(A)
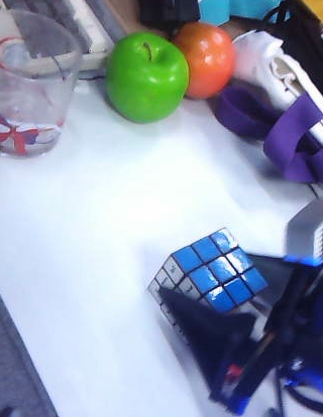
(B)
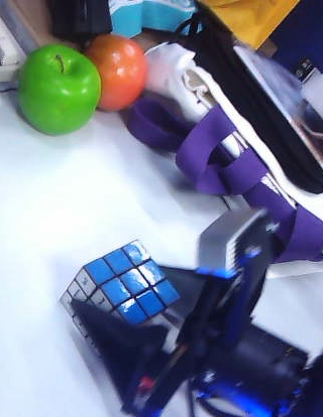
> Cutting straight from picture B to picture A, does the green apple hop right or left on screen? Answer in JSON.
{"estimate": "right"}
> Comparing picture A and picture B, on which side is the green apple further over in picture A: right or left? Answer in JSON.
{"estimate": "right"}
